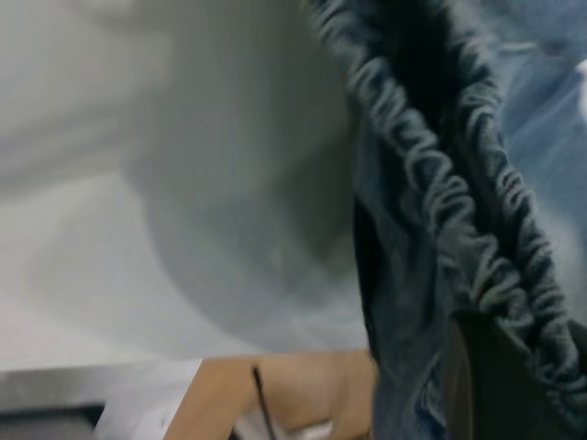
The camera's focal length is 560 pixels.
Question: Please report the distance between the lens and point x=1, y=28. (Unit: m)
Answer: 0.146 meters

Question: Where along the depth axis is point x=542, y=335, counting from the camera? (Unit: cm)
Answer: 11.3 centimeters

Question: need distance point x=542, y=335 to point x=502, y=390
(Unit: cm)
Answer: 2.5 centimeters

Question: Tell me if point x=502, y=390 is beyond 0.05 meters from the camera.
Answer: Yes

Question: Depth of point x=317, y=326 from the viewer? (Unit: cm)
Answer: 32.2 centimeters

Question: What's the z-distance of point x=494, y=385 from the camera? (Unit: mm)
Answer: 95 millimeters

